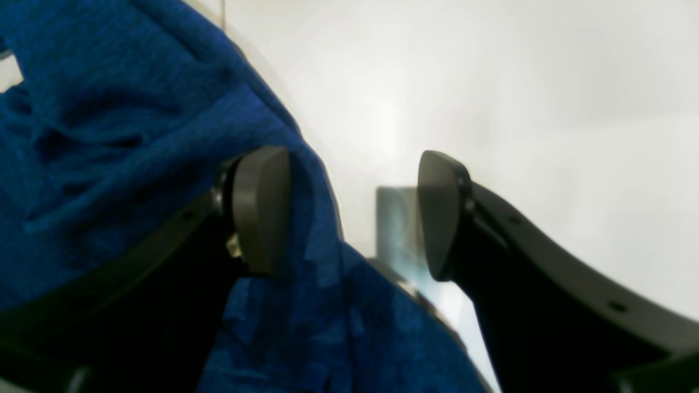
straight-line distance point <109, 87> to the t-shirt at <110, 109> = 0.4 inches.
Euclidean distance point <367, 252> to point <573, 63> = 4.1 inches.
point <573, 63> range from camera = 4.2 inches.
the t-shirt at <110, 109> depth estimate = 4.6 inches.
point <472, 309> z-depth = 4.8 inches.
dist point <167, 209> to point <83, 147> = 1.6 inches.
camera depth of point <167, 209> = 4.8 inches.
point <109, 87> z distance from camera = 4.5 inches.
